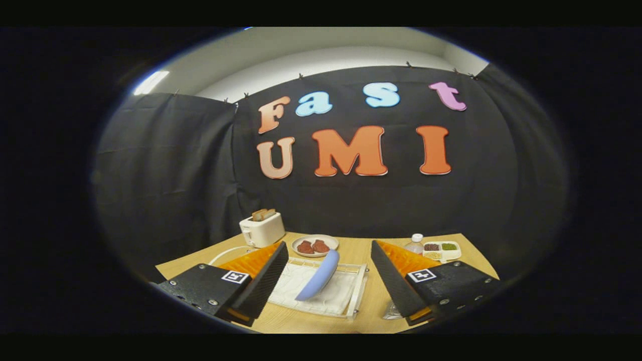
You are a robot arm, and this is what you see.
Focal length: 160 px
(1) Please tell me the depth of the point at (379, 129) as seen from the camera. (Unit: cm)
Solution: In camera coordinates, the point at (379, 129) has a depth of 68.1 cm.
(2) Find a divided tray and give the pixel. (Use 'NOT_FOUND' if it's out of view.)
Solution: (442, 249)
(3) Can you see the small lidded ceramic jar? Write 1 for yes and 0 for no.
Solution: 0
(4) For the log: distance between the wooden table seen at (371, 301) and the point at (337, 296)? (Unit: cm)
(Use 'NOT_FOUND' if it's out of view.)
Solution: The distance separating the wooden table seen at (371, 301) and the point at (337, 296) is roughly 9.3 cm.
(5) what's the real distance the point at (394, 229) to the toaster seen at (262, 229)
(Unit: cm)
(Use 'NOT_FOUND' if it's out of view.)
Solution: The 3D distance between the point at (394, 229) and the toaster seen at (262, 229) comes to 59.9 cm.
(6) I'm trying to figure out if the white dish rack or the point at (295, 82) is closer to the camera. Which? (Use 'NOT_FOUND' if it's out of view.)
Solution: In the comparison between the white dish rack and the point at (295, 82), the closer to the camera is the white dish rack.
